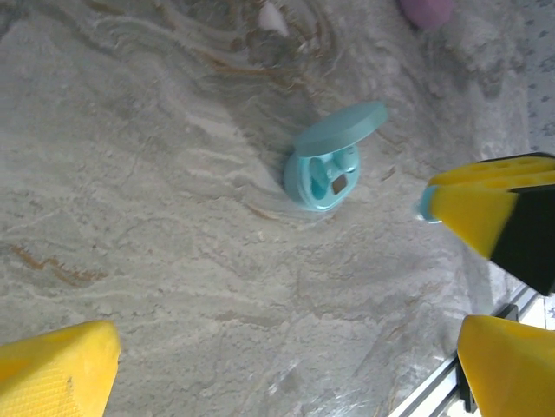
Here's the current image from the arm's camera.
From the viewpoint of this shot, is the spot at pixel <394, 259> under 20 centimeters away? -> No
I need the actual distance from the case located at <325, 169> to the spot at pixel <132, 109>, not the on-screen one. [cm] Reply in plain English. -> It's about 10.8 centimeters.
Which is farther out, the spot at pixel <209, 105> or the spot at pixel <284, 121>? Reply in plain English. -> The spot at pixel <284, 121> is the more distant one.
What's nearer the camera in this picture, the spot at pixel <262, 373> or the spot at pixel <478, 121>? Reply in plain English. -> Closer: the spot at pixel <262, 373>
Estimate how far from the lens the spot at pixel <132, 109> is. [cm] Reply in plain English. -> Somewhere near 14.4 centimeters.
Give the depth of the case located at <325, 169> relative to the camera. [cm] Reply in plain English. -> It's 20.1 centimeters away.
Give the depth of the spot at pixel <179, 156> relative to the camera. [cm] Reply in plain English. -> Looks like 15.8 centimeters.
